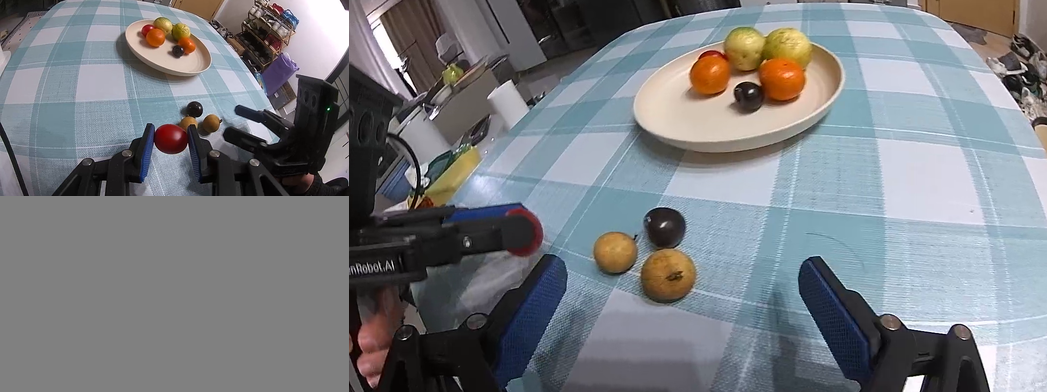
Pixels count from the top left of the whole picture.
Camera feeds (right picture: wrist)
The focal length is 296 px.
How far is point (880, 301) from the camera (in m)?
0.113
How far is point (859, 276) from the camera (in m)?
0.126
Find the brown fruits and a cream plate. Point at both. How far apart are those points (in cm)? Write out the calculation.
Brown fruits: at (613, 253), depth ≈ 16.2 cm
Cream plate: at (669, 120), depth ≈ 27.2 cm
Offset across the image ≈ 10.1 cm
Depth offset = 27.2 - 16.2 = 11.0 cm
Straight-line distance = sqrt(offset across the image^2 + depth offset^2) = sqrt(10.1^2 + 11.0^2) = 14.9 cm
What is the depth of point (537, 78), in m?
2.462
